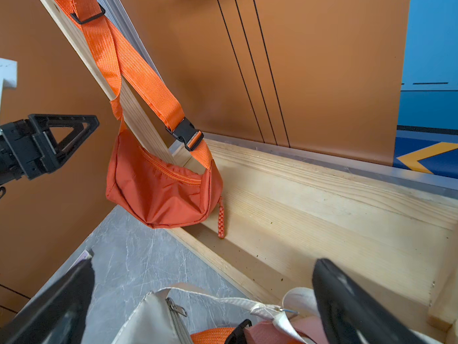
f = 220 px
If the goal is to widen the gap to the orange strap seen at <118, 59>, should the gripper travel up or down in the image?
down
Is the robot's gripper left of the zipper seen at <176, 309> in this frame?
no
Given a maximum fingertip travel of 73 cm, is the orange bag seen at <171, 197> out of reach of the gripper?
no
